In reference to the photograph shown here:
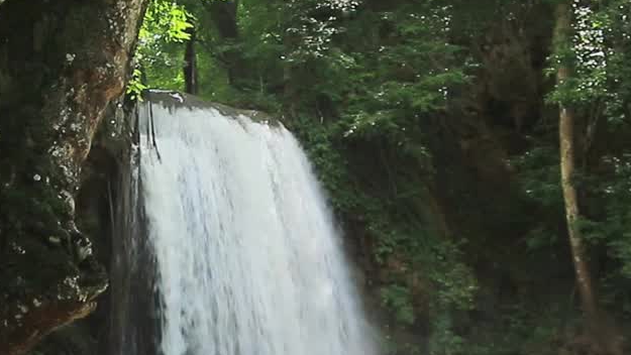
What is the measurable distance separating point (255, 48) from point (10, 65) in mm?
16815

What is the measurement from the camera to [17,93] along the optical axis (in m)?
3.94

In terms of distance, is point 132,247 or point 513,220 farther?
point 513,220

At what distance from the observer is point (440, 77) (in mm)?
18596

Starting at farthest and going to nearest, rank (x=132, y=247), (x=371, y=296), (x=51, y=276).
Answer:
(x=371, y=296) → (x=132, y=247) → (x=51, y=276)

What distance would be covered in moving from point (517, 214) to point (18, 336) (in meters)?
17.1

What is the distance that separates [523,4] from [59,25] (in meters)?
16.5

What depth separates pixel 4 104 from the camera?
3.92 meters

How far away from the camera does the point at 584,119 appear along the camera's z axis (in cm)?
1915

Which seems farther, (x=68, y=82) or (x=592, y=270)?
(x=592, y=270)

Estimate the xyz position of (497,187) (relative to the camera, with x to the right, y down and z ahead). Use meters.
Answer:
(3.18, 0.18, 20.13)

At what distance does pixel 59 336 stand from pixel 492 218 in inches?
322

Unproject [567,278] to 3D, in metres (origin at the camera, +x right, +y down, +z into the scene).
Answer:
(4.25, 1.73, 19.43)

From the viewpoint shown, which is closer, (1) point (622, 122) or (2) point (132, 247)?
(2) point (132, 247)

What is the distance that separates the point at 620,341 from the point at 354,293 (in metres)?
4.24

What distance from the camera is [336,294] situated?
17.9 metres

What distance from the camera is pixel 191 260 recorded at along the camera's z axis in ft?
51.7

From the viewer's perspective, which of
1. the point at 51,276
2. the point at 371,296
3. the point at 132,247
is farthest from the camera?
the point at 371,296

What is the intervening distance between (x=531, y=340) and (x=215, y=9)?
394 inches

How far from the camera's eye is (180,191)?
1601 centimetres

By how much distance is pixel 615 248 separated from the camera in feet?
59.0

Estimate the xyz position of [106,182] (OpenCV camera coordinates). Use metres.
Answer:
(-2.92, 0.06, 15.44)

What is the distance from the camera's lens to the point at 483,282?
19.7 m
